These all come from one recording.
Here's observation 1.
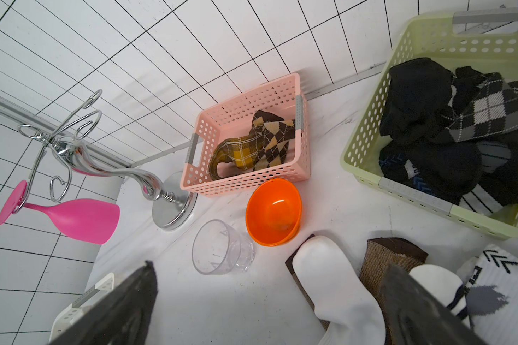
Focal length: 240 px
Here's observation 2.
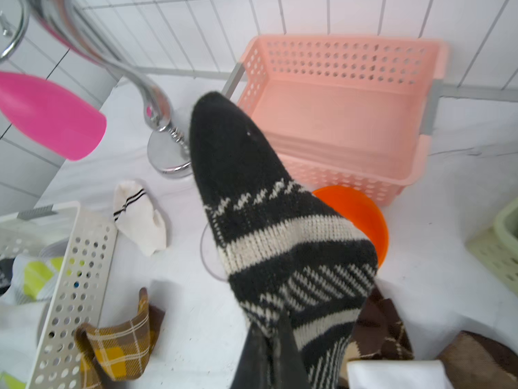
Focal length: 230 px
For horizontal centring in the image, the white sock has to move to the right.
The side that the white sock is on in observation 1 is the right.
